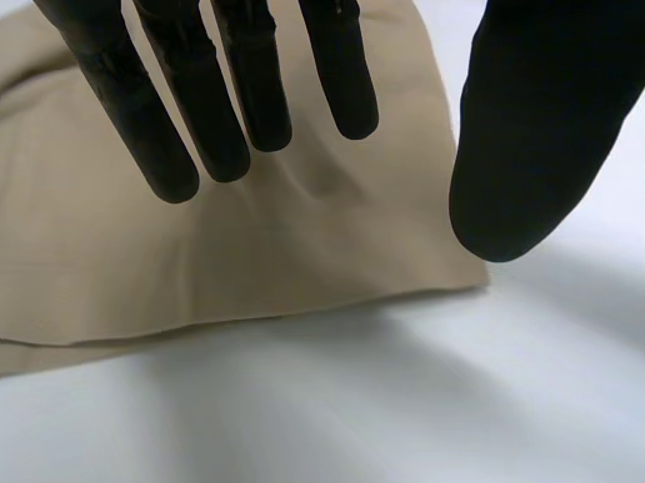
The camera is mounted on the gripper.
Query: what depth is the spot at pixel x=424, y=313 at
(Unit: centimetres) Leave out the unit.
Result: 17.8
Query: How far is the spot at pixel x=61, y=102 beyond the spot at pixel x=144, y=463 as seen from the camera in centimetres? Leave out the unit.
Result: 11.5
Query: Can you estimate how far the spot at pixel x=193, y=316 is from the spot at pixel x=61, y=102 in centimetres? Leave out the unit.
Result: 17.4
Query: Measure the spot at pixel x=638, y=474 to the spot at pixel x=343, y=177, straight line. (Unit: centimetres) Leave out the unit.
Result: 14.6
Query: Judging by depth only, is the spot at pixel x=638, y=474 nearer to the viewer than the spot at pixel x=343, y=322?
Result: Yes.
